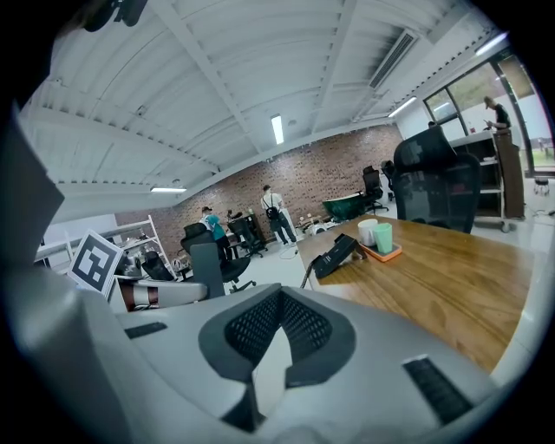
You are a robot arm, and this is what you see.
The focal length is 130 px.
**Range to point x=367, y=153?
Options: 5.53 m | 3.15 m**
3.15 m

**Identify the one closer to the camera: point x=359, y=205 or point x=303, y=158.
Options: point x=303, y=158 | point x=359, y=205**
point x=359, y=205

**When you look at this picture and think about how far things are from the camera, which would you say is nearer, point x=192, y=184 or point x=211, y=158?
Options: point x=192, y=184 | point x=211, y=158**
point x=211, y=158

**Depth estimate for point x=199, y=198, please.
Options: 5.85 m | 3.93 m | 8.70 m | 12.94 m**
3.93 m

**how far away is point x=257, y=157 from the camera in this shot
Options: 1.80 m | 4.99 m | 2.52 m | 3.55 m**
3.55 m

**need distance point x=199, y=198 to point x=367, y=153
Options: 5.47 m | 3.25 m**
5.47 m

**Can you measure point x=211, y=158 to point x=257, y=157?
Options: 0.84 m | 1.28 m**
1.28 m

